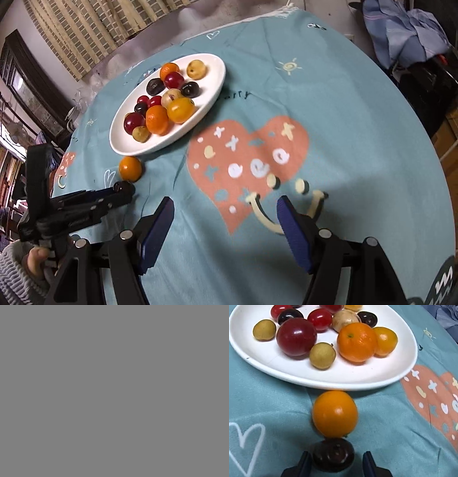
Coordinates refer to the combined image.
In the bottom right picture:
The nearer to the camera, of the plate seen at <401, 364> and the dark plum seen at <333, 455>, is the dark plum.
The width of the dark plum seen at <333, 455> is 3cm.
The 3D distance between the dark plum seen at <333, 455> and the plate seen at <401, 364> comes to 13cm.
